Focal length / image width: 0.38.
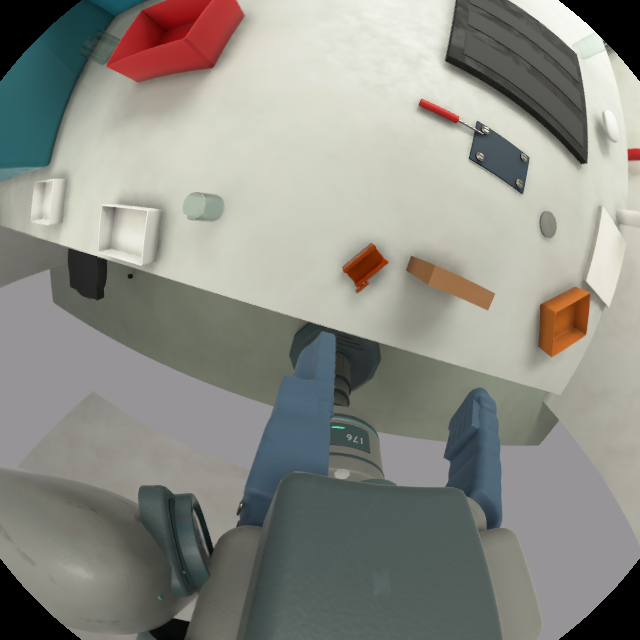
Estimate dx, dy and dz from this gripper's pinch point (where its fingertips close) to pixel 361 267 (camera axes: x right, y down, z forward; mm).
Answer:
(69, -118, 275)

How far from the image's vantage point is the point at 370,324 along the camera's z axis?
46.8 centimetres

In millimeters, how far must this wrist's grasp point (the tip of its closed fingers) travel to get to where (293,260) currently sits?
319

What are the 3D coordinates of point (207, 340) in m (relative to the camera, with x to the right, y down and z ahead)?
(-0.801, 0.146, 1.581)

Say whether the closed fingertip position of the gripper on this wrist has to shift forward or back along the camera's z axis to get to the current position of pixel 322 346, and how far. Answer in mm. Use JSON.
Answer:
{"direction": "back", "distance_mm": 25}

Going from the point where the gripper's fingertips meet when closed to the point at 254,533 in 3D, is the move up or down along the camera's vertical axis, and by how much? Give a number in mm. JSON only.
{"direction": "down", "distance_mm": 17}

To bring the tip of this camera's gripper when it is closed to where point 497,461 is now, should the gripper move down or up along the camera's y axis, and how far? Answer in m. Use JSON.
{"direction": "down", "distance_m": 0.038}

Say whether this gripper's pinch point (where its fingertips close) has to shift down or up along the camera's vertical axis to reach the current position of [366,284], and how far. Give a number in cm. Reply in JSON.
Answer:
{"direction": "up", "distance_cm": 8.4}

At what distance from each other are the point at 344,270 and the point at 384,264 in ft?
0.23

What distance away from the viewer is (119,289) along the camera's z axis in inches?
58.70

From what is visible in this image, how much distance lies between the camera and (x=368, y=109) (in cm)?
31.5

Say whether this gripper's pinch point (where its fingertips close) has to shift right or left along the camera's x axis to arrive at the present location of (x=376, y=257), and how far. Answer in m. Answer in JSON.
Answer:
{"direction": "right", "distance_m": 0.096}

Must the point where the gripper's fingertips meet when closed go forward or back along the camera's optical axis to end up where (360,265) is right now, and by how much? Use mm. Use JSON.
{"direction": "forward", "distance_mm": 274}

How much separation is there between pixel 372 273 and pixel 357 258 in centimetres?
3.7

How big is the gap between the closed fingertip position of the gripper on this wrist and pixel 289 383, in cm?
6.5

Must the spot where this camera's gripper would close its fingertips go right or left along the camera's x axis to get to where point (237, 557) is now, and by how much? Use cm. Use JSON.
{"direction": "left", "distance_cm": 2.0}

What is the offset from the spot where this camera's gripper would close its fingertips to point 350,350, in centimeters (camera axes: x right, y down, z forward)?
(16.1, 14.3, 115.1)

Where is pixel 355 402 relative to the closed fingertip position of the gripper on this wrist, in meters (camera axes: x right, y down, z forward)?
(0.254, 0.581, 1.529)

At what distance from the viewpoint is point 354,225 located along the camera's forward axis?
0.40 metres

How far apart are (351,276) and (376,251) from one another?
0.07m
